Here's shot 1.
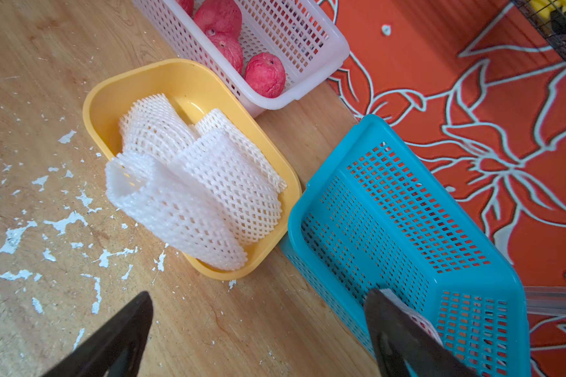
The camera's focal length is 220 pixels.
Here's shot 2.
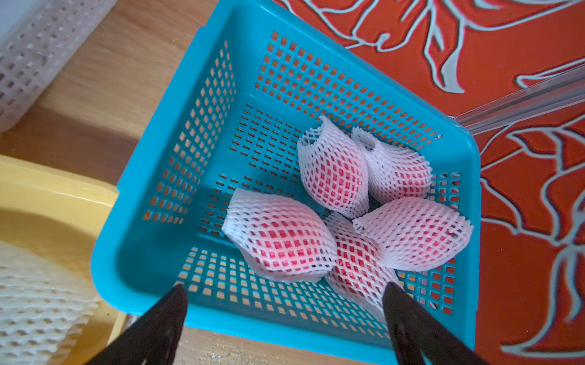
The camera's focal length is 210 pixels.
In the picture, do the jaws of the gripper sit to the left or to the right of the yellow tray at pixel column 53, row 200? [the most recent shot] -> right
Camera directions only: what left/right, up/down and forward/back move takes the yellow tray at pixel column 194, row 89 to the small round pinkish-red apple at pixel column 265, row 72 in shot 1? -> right by 0.102 m, then up by 0.032 m, then forward by 0.024 m
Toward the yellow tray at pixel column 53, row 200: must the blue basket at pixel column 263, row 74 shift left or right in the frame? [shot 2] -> left
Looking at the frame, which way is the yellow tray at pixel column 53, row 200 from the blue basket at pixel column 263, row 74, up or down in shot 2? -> down
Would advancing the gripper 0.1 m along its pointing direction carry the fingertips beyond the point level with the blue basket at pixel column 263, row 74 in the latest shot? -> no
